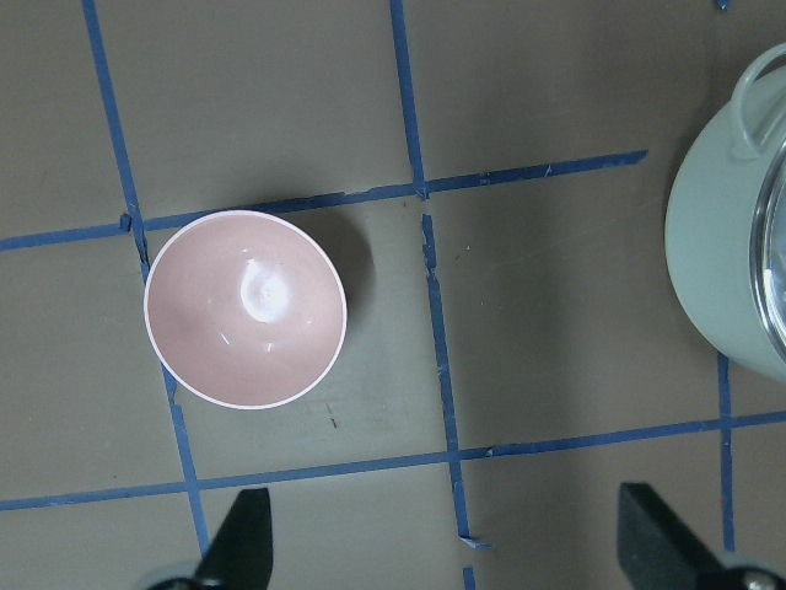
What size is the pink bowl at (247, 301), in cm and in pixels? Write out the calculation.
Real size ≈ 14.9 cm
Opposite edges: (144, 309), (345, 309)
Apparent size = 345 − 144 = 201 px
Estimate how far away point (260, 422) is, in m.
0.51
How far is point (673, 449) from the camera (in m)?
0.50
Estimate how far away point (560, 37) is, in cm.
44.1
